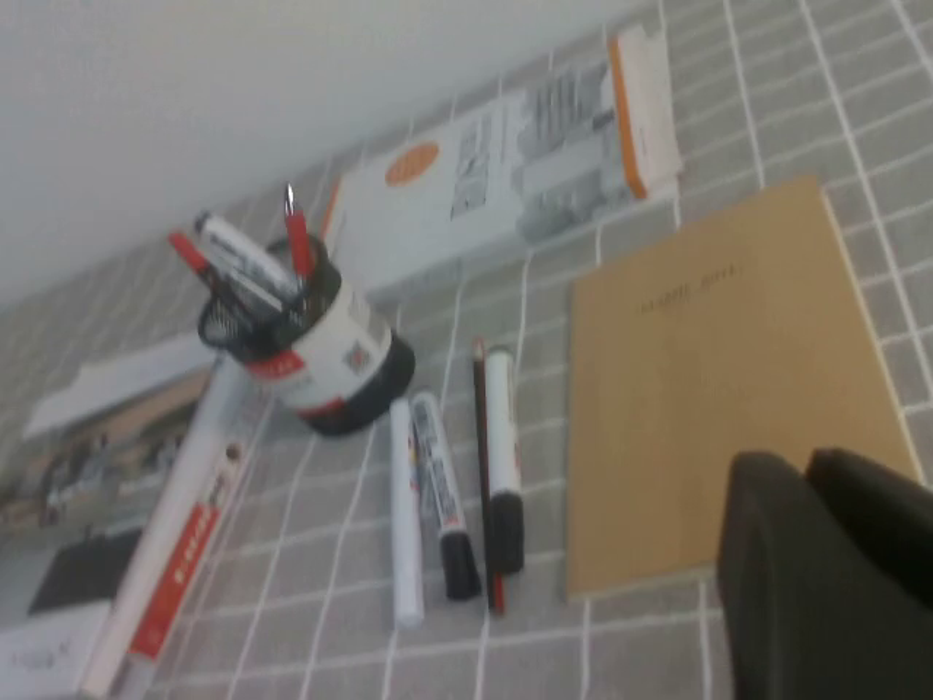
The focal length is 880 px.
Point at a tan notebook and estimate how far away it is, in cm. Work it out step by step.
Location: (723, 341)
Edge pixels: (571, 433), (869, 330)
Apparent size = √((869 - 571)² + (433 - 330)²) = 315 px
True size ≈ 13.5 cm
Depth = focal length × true size / apparent size = 880 × 13.5 / 315 = 37.7 cm
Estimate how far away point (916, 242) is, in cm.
39.2
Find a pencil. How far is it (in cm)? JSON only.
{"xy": [493, 579], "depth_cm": 38.9}
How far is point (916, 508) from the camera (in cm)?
9.5
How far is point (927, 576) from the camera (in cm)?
8.4
